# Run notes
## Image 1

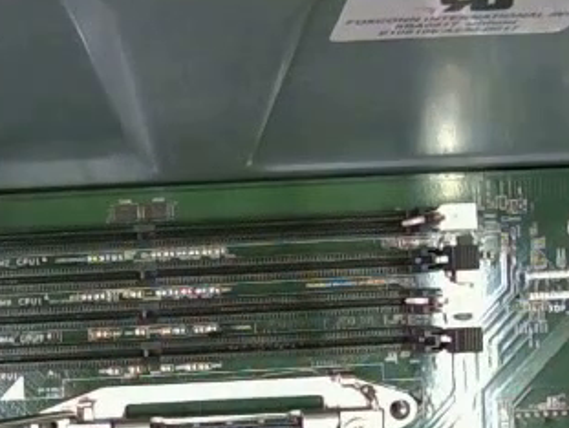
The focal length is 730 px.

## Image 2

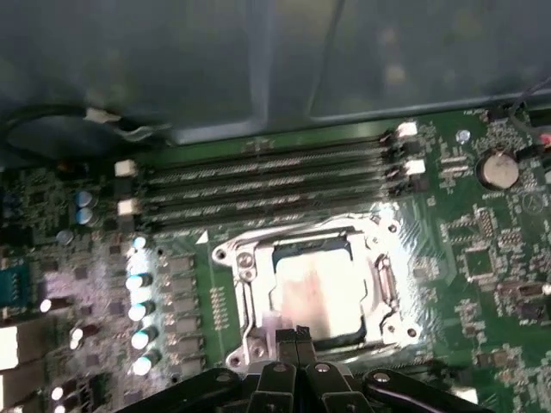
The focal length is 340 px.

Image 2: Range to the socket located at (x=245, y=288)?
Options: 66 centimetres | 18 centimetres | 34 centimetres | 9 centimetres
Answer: 18 centimetres
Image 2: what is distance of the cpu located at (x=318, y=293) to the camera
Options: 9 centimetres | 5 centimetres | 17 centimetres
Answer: 17 centimetres
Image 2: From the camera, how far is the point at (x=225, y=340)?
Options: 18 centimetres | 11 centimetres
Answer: 18 centimetres
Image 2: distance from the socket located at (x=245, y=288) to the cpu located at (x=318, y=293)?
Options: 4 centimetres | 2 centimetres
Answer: 4 centimetres
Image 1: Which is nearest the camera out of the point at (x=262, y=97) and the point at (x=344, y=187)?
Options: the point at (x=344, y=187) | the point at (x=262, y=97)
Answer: the point at (x=262, y=97)
